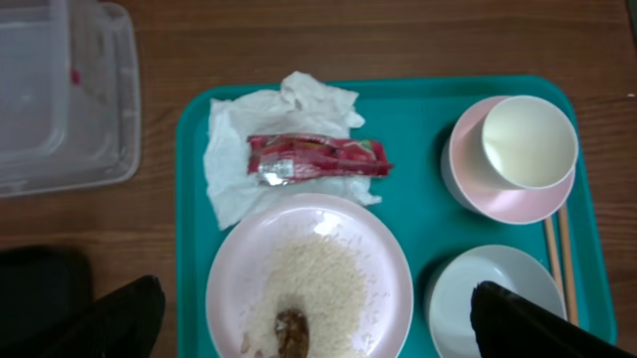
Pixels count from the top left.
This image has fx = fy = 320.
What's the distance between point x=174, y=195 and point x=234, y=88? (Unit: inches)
4.8 in.
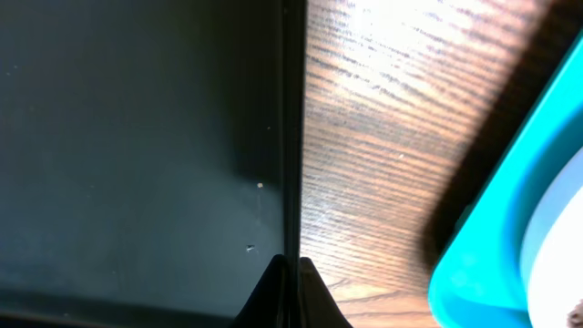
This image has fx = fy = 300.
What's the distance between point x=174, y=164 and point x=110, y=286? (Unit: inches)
3.5 in.
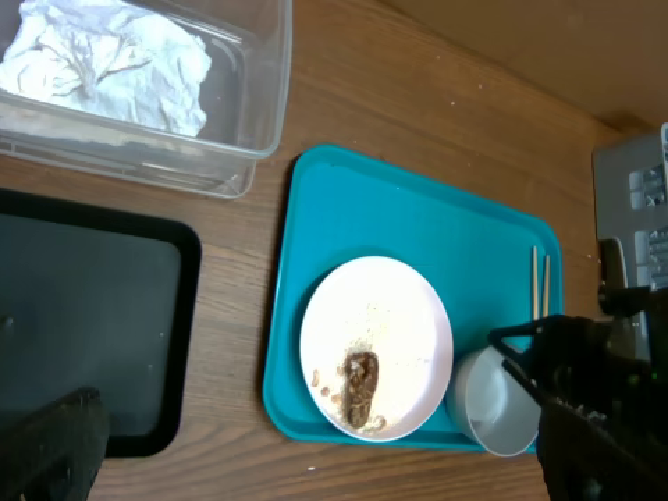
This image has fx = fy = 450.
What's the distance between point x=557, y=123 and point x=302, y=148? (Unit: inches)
18.2 in.
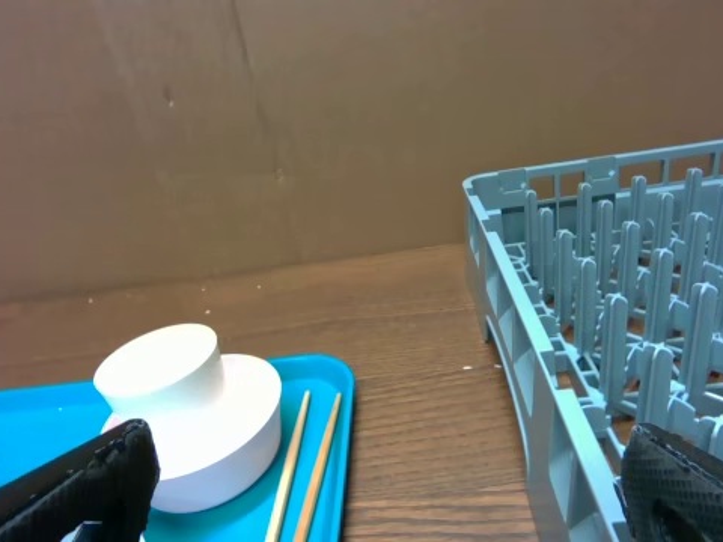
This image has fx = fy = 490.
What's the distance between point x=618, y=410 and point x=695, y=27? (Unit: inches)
17.4 in.
